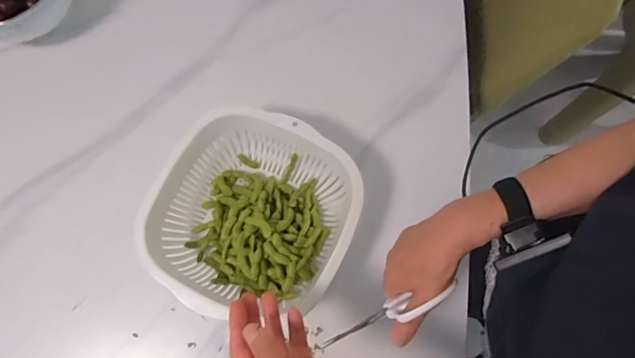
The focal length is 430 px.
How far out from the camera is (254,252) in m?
0.537

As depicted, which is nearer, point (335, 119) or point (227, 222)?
point (227, 222)

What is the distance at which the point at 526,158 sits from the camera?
4.556 ft

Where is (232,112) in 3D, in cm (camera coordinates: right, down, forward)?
(-10.8, -8.4, 54.5)

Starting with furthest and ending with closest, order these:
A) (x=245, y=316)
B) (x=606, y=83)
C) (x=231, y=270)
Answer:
(x=606, y=83) > (x=231, y=270) > (x=245, y=316)

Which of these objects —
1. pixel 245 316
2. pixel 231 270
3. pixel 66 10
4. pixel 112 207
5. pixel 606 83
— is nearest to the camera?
pixel 245 316

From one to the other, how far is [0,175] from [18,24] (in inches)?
8.28

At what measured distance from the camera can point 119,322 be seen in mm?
561

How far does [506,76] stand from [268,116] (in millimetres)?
429

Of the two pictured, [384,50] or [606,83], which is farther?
[606,83]

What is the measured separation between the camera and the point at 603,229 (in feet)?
1.012

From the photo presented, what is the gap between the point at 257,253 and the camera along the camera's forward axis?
53.4 cm

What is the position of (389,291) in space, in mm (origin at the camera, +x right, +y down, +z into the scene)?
(78, 122, 465)

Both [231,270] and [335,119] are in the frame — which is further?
[335,119]

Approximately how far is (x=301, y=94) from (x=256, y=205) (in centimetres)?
18.8

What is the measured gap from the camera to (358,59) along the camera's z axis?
26.60 inches

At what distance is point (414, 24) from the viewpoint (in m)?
0.702

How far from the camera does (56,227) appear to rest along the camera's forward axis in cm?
59.8

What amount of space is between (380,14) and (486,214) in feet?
1.425

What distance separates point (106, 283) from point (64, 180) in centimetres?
16.3

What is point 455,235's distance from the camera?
1.323 feet

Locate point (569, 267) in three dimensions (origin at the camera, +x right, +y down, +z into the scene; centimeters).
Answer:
(19.9, 7.0, 33.9)

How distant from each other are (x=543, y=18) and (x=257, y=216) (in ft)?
1.792
